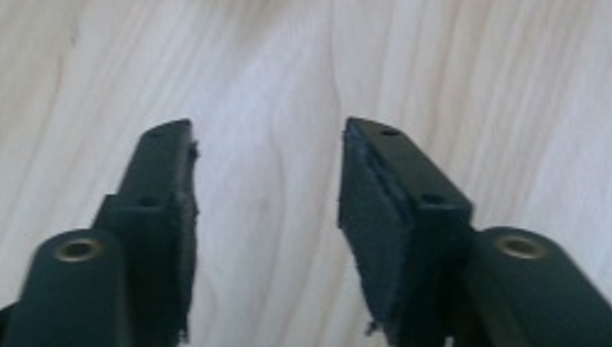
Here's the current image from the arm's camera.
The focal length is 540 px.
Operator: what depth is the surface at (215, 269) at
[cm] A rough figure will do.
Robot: 18 cm
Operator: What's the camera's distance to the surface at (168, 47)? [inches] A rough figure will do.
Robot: 8 in
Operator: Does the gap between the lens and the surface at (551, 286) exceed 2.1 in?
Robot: yes
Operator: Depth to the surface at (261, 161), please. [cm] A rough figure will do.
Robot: 19 cm
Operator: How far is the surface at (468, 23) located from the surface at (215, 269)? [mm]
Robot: 122 mm
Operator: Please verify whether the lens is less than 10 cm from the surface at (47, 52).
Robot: no
